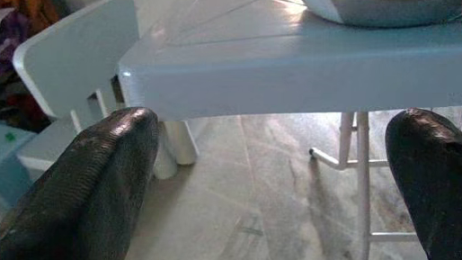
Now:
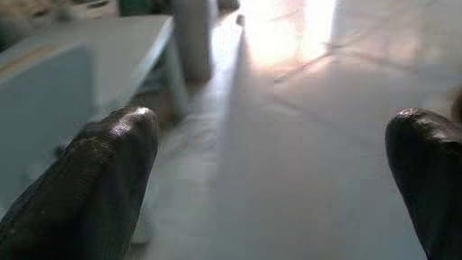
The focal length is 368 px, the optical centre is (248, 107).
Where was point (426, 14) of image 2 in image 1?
out of view
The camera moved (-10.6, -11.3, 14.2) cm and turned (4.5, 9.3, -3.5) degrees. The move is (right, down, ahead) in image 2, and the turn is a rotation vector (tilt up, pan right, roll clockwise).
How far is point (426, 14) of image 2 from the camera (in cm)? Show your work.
Match in image 1: out of view, so can't triangulate
Estimated depth ≈ 51.1 cm
